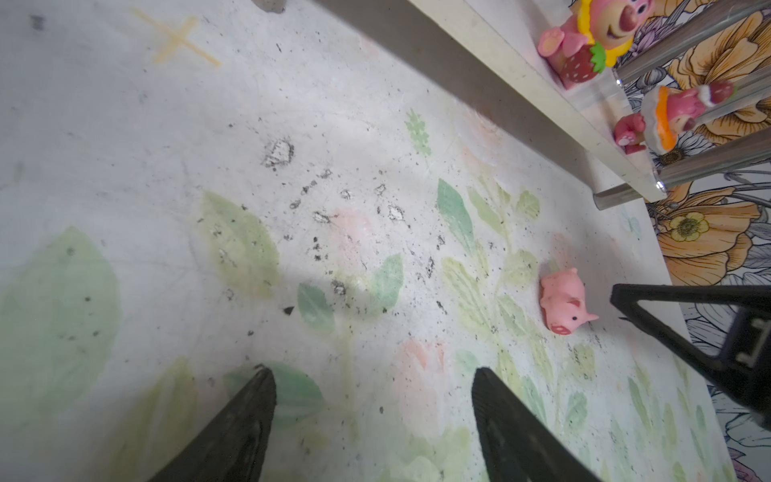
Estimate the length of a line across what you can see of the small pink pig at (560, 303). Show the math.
Real span ≈ 3.4 cm
Edges: (544, 311), (585, 292)
Span in pixels = sqrt((585 - 544)^2 + (311 - 292)^2) = 45 px
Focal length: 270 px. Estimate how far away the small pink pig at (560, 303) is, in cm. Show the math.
Depth = focal length * real span / span in pixels = 270 * 3.4 / 45 = 20.4 cm
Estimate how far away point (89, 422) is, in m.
0.074
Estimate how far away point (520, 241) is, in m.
0.234
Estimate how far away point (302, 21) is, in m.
0.161
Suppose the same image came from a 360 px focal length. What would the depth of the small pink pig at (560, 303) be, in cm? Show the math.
Depth = focal length * real span / span in pixels = 360 * 3.4 / 45 = 27.2 cm
